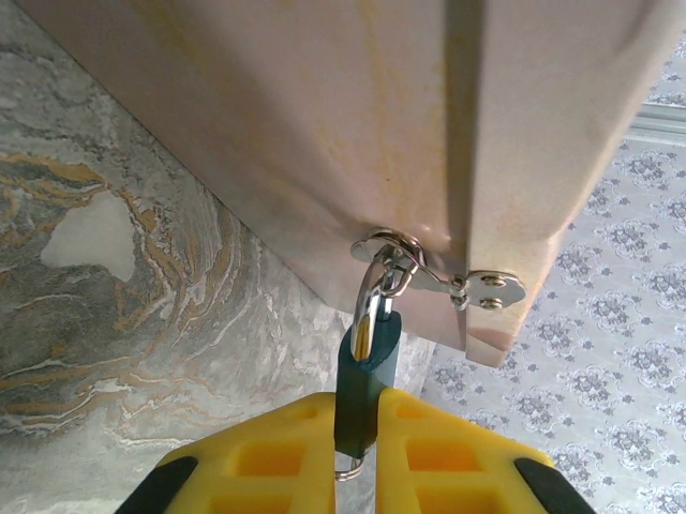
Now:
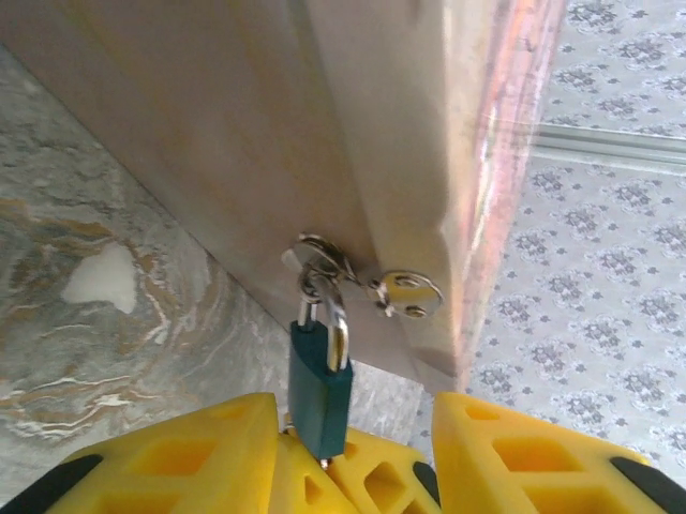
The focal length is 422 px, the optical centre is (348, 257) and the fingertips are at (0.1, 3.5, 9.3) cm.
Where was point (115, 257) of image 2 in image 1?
[108, 211]
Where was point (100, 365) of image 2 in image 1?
[92, 345]
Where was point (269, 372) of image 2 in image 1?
[284, 350]
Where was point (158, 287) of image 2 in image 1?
[161, 251]
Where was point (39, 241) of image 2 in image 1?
[6, 183]
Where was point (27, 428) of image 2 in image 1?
[3, 423]
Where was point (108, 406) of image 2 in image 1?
[105, 393]
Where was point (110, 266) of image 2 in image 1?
[102, 221]
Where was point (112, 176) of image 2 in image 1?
[100, 104]
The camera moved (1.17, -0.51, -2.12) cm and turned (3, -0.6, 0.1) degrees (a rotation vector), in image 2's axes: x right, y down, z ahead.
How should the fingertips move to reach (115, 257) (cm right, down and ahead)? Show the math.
Match in image 1: (108, 211)
Lens distortion: small
With the camera's turn undone = (108, 211) rotated by (-3, 0.6, -0.1) degrees = (115, 234)
Disparity in y = 234 - 257 = -23 px
Pixels from centre = 234 - 257 = -23 px
Depth = (focal length * move down - pixels from centre * move ahead) / disparity = (422 * (-0.51) - (-23) * (-2.12)) / (-23) = (-215.22 - 48.76) / (-23) = -263.98 / (-23) = 11.5 cm
Right of the camera = (x - centre x) * depth / focal length = (115 - 348) * 11.5 / 422 = -6.3 cm
Down from the camera = (y - centre y) * depth / focal length = (257 - 257) * 11.5 / 422 = 0.0 cm
From the fingertips = (right, down, depth) - fingertips = (-6.3, 0.0, 11.5) - (0.1, 3.5, 9.3) = (-6.4, -3.5, 2.2) cm
Between the fingers? no
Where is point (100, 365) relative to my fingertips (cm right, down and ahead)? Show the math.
Match in image 1: (92, 345)
Lens distortion: small
With the camera's turn undone = (92, 345) rotated by (-3, 0.6, -0.1) degrees = (95, 368)
Disparity in x = 95 - 100 = -5 px, too small to triangulate
Depth by eye ≈ 11.3 cm
Right of the camera = (x - centre x) * depth / focal length = (100 - 348) * 11.3 / 422 = -6.6 cm
Down from the camera = (y - centre y) * depth / focal length = (365 - 257) * 11.3 / 422 = 2.9 cm
From the fingertips = (right, down, depth) - fingertips = (-6.6, 2.9, 11.3) - (0.1, 3.5, 9.3) = (-6.7, -0.6, 2.0) cm
Between the fingers? no
